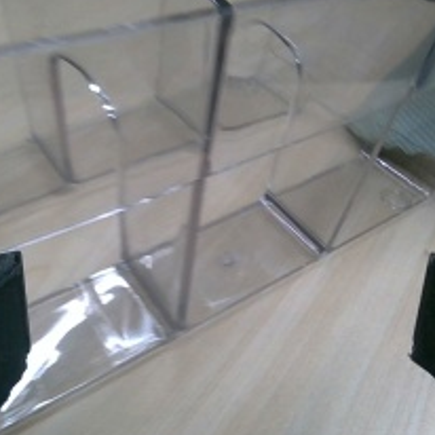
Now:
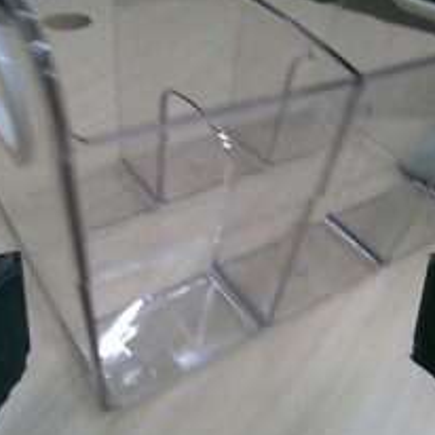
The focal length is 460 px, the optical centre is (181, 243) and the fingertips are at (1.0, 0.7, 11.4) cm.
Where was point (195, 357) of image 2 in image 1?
[91, 370]
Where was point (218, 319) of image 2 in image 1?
[123, 323]
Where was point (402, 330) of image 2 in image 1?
[340, 329]
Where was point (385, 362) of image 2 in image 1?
[317, 369]
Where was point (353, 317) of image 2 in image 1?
[286, 316]
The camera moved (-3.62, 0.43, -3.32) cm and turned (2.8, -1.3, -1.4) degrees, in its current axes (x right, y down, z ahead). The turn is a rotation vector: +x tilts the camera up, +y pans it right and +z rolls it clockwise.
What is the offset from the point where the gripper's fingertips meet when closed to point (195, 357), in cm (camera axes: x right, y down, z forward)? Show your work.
Same point in image 1: (91, 370)
Lens distortion: small
Corrected for the turn = (91, 370) rotated by (-2.8, 1.3, 1.4) degrees = (97, 392)
Disparity in x = 97 - 195 = -98 px
Pixels from centre = 97 - 181 = -84 px
Depth = (focal length × move right - pixels from centre × move ahead) / disparity = (460 × (-3.62) - (-84) × (-3.32)) / (-98) = (-1665.2 - 278.88) / (-98) = -1944.08 / (-98) = 19.8 cm
Right of the camera = (x - centre x) × depth / focal length = (195 - 181) × 19.8 / 460 = 0.6 cm
Down from the camera = (y - centre y) × depth / focal length = (357 - 243) × 19.8 / 460 = 4.9 cm
From the fingertips = (right, down, depth) - fingertips = (0.6, 4.9, 19.8) - (1.0, 0.7, 11.4) = (-0.4, 4.2, 8.4) cm
Between the fingers? no
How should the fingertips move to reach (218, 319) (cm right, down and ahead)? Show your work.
Same point in image 1: (123, 323)
Lens distortion: small
Corrected for the turn = (123, 323) rotated by (-2.8, 1.3, 1.4) degrees = (131, 345)
Disparity in x = 131 - 218 = -87 px
Pixels from centre = 131 - 181 = -50 px
Depth = (focal length × move right - pixels from centre × move ahead) / disparity = (460 × (-3.62) - (-50) × (-3.32)) / (-87) = (-1665.2 - 166) / (-87) = -1831.2 / (-87) = 21.0 cm
Right of the camera = (x - centre x) × depth / focal length = (218 - 181) × 21.0 / 460 = 1.7 cm
Down from the camera = (y - centre y) × depth / focal length = (319 - 243) × 21.0 / 460 = 3.5 cm
From the fingertips = (right, down, depth) - fingertips = (1.7, 3.5, 21.0) - (1.0, 0.7, 11.4) = (0.7, 2.8, 9.6) cm
Between the fingers? no
